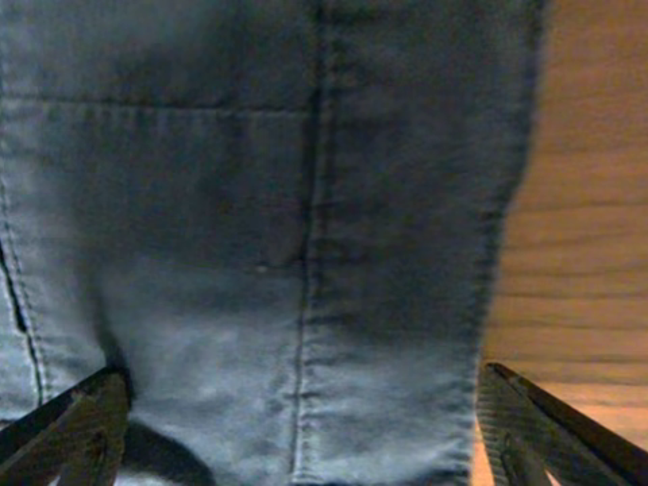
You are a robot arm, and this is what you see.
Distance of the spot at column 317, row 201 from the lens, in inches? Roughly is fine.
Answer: It's about 3 in away.
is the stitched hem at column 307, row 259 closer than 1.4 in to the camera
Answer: No.
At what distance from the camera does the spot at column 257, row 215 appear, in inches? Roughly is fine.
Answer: Around 3 in.
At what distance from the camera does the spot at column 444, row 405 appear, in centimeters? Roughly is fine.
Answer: Roughly 10 cm from the viewpoint.
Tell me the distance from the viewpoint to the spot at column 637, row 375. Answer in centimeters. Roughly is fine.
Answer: It's roughly 10 cm from the lens.
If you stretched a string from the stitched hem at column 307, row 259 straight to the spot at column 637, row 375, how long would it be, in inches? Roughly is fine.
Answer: Estimated: 3 in.
